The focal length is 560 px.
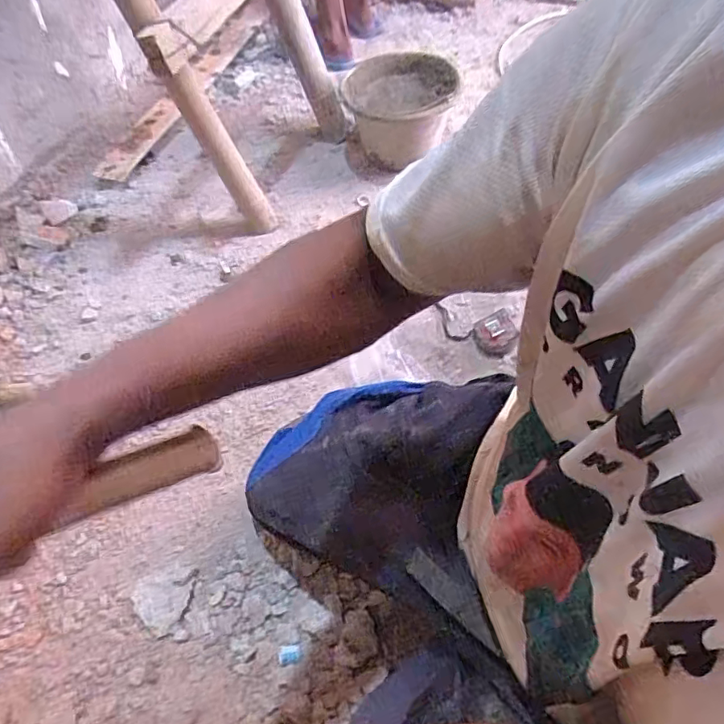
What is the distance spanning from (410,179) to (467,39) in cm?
151.3

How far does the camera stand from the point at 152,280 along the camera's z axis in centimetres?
111.1

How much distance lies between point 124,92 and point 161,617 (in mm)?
1310

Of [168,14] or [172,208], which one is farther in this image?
[172,208]

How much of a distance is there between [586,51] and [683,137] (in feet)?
0.205

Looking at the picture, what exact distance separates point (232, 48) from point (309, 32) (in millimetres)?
290

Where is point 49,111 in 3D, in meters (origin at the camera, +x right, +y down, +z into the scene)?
(-0.714, -0.572, 1.286)

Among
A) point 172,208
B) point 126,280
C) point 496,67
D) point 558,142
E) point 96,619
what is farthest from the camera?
point 496,67

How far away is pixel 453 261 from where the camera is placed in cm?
33.1

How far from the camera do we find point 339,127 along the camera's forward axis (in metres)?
1.380

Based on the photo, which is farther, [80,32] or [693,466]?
[80,32]

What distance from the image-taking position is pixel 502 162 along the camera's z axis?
0.281 m

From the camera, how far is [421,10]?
5.502ft

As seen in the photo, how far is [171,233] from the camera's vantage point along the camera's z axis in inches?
46.88

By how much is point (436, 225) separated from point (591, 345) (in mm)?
112

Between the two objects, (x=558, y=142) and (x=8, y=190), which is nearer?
(x=558, y=142)

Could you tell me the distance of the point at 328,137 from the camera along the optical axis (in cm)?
136.8

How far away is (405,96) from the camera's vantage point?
1.192m

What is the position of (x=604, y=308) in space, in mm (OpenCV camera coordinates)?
(105, -23, 244)

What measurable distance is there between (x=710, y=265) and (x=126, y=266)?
1.130 meters

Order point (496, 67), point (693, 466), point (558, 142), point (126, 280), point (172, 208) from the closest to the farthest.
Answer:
point (693, 466)
point (558, 142)
point (126, 280)
point (172, 208)
point (496, 67)

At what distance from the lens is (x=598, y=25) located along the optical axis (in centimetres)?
23.4

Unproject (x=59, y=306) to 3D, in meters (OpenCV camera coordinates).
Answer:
(-0.583, -0.106, 1.084)
